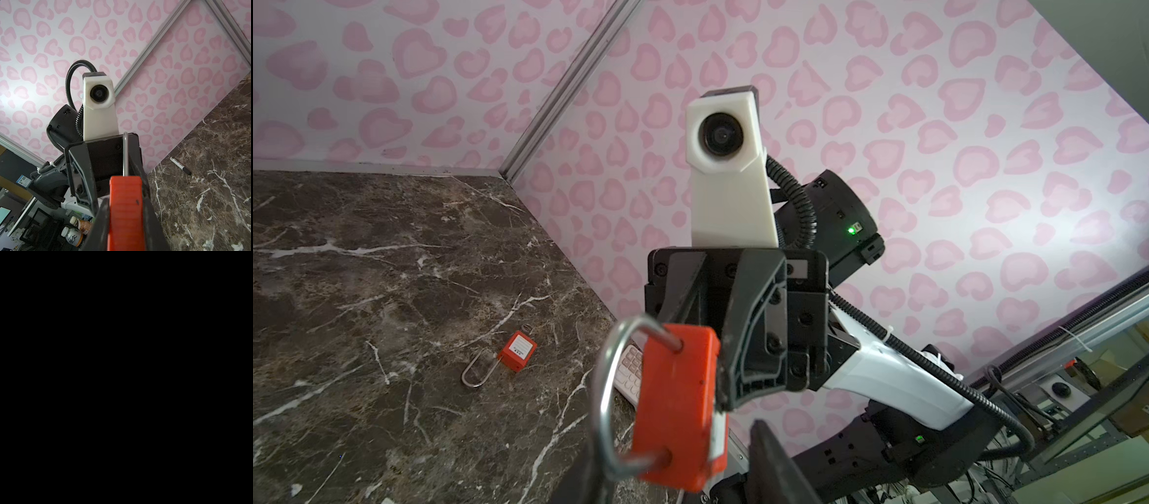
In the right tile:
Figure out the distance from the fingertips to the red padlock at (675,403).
0.012 m.
